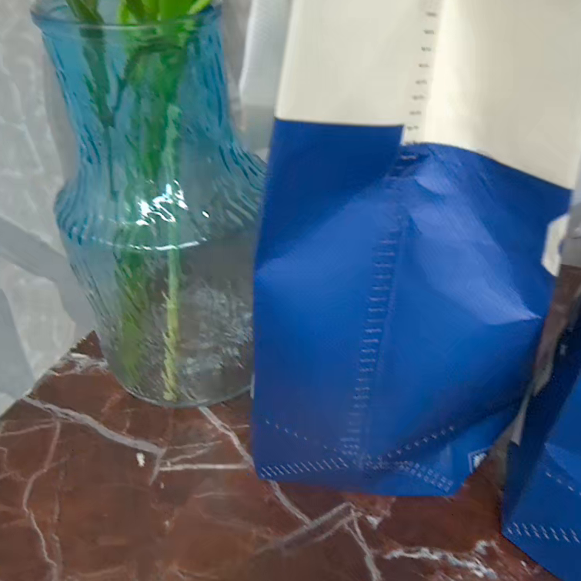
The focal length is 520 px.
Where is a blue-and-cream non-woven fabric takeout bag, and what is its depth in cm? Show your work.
Pixel: (452, 1)
Edge pixels: (269, 159), (568, 205)
Size in pixels = sqrt((568 - 269)^2 + (205 - 159)^2) = 303 px
True size: about 9.1 cm
Depth = focal length * true size / size in pixels = 520 * 9.1 / 303 = 15.6 cm
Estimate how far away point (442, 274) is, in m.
0.19
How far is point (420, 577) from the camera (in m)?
0.25
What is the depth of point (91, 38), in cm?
21.8
